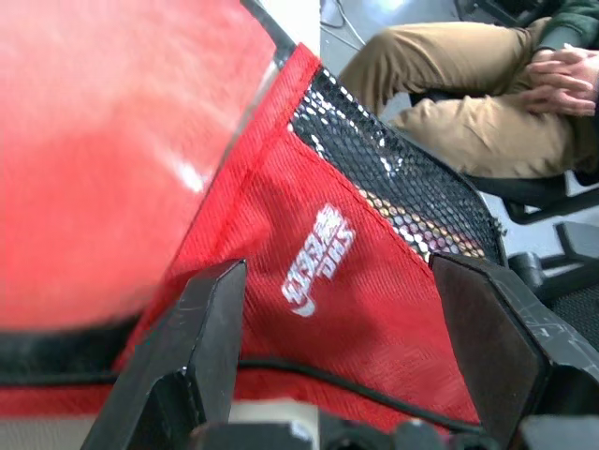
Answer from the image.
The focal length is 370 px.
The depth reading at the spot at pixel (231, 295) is 87mm.
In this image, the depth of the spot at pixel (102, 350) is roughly 87mm.
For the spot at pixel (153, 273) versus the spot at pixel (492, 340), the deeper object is the spot at pixel (153, 273).
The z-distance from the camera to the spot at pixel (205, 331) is 68mm.
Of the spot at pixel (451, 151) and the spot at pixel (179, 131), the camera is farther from the spot at pixel (451, 151).
